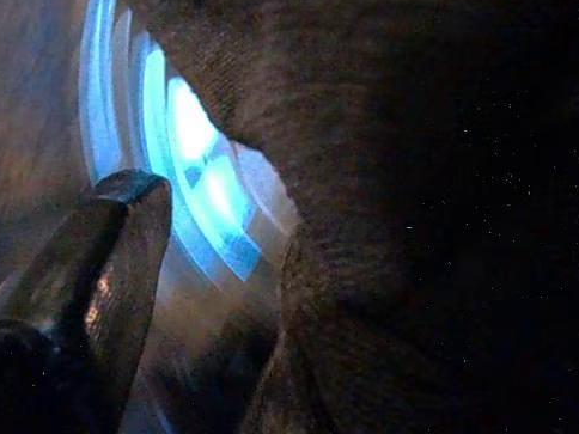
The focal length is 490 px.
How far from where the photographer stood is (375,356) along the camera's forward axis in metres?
0.062

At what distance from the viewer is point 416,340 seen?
2.35 inches

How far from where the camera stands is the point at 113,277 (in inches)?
2.64

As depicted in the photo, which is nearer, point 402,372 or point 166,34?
point 402,372

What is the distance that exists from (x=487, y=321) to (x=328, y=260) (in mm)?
20

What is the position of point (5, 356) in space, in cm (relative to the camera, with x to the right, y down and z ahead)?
(-3.2, 1.6, 5.3)

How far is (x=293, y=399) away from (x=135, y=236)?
3.6 cm

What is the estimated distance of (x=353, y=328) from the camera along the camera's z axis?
6.2cm

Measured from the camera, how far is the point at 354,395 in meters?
0.065

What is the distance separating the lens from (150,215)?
8.5 cm

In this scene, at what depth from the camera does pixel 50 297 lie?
59 mm

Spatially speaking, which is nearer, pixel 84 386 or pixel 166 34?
pixel 84 386

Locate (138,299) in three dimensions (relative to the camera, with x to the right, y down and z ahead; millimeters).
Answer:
(-24, 13, 76)

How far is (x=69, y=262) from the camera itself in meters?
0.063

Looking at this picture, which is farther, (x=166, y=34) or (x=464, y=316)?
(x=166, y=34)

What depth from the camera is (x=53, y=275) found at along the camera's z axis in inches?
2.41

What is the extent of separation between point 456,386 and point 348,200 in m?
0.026

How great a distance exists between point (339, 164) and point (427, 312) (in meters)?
0.021

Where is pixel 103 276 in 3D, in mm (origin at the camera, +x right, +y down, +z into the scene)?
(-25, 8, 65)
